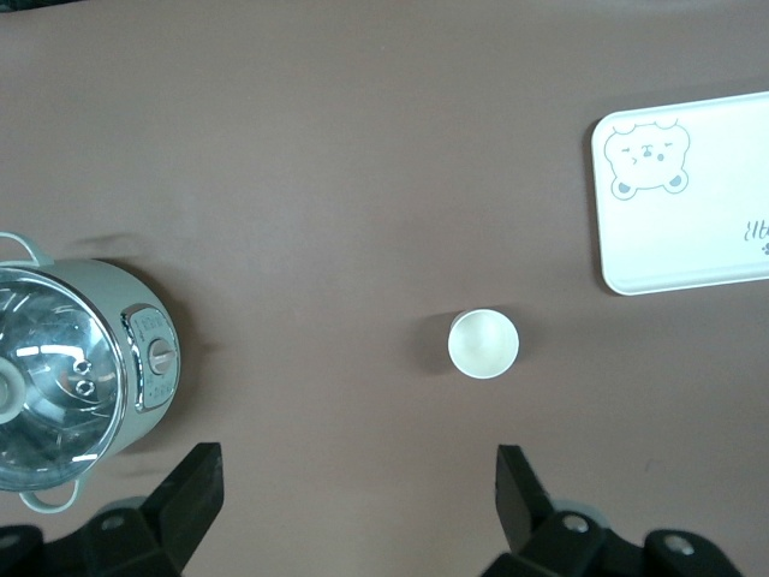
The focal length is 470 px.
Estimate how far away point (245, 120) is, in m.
0.58
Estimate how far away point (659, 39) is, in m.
0.55
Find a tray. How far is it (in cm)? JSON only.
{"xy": [681, 168], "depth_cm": 56.3}
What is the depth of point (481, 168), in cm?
57.5
